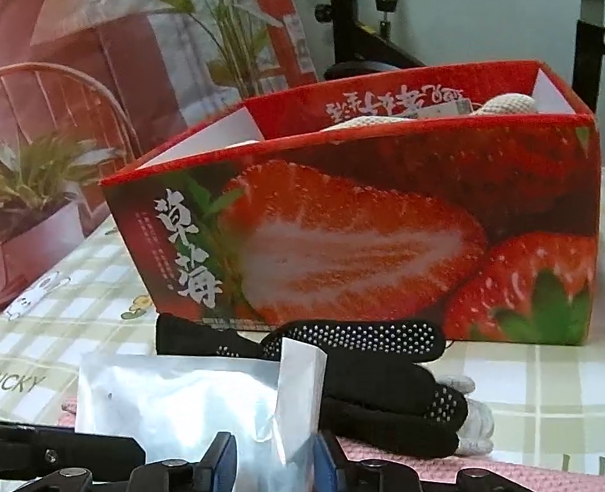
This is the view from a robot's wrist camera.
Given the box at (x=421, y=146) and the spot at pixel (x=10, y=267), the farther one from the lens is the spot at pixel (x=10, y=267).
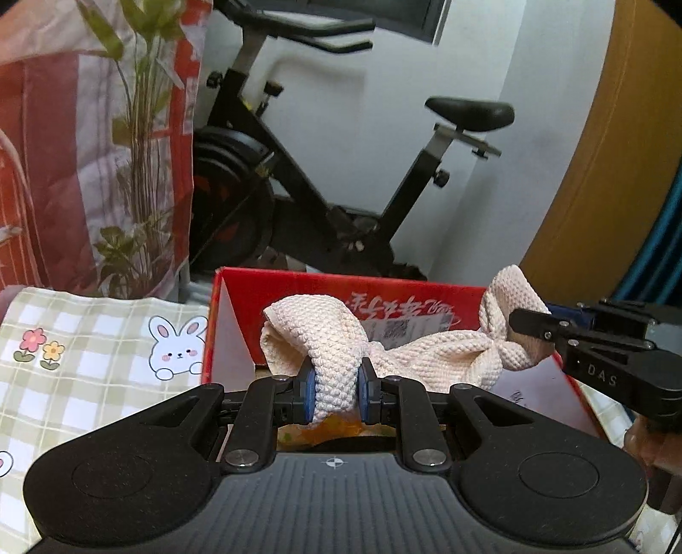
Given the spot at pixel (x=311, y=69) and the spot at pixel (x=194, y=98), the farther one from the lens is the spot at pixel (x=311, y=69).
